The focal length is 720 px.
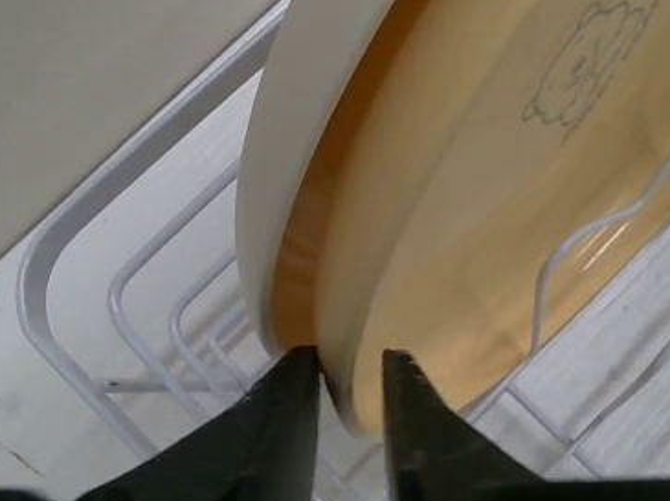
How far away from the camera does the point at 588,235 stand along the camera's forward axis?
0.718 feet

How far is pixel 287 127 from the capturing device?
0.102 metres

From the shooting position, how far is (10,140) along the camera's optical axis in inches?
9.75

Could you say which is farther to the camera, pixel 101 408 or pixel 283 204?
pixel 101 408

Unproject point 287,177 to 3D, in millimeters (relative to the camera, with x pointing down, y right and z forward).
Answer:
(-10, -7, 104)

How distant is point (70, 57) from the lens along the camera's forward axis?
0.243 metres

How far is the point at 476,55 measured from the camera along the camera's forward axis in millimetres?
89

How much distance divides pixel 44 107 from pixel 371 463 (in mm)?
166

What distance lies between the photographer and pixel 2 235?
0.276 m

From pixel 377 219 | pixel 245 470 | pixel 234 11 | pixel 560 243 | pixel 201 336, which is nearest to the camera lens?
pixel 245 470

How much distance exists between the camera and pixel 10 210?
0.884 feet

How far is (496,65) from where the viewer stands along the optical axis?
0.089 m

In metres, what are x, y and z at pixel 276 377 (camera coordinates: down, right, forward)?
(0.022, -0.010, 0.124)

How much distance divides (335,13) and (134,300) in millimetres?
202

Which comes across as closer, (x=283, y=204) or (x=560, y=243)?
(x=283, y=204)

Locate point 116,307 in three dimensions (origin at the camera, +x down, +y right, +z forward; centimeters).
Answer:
(2.1, -8.1, 27.1)

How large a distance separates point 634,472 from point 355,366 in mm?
160

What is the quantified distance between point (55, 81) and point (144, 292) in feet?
0.263

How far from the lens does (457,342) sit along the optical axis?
0.206 metres

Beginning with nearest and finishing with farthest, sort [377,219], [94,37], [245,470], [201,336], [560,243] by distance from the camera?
[245,470] < [377,219] < [560,243] < [94,37] < [201,336]

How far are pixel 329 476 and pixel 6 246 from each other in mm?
150

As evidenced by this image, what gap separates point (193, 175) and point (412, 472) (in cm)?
22.1

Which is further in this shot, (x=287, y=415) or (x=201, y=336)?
(x=201, y=336)
